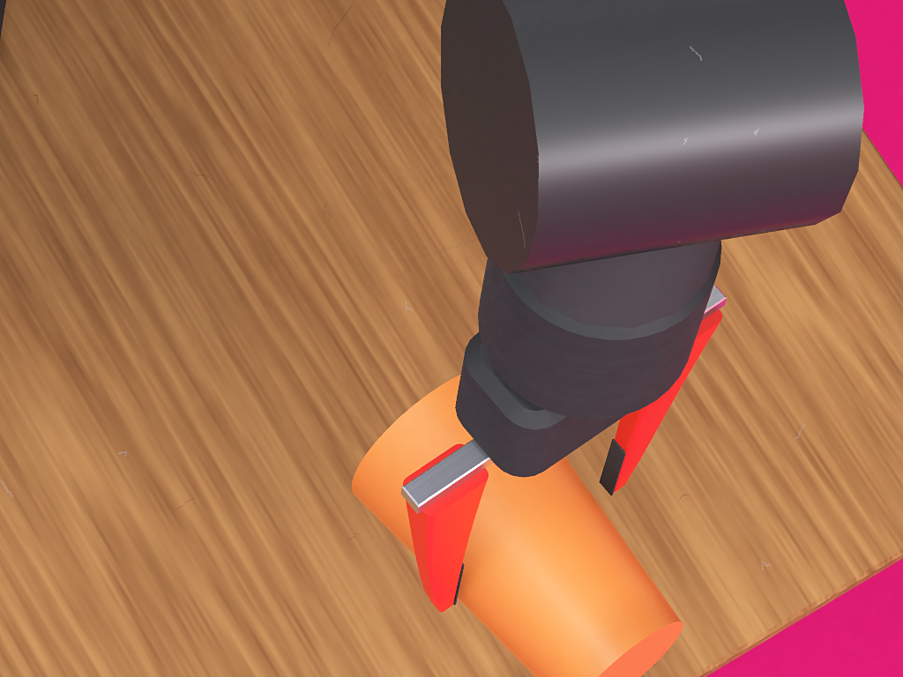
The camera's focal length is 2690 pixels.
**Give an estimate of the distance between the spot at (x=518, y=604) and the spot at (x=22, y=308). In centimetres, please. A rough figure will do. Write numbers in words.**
twenty-eight centimetres

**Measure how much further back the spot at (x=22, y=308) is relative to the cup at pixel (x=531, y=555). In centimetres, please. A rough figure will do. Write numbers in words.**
seventeen centimetres

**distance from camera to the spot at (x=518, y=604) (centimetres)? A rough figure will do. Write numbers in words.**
ninety-two centimetres

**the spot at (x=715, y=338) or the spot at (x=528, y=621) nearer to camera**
the spot at (x=528, y=621)

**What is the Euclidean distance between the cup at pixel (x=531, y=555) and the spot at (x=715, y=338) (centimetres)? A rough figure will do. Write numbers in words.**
twenty-five centimetres

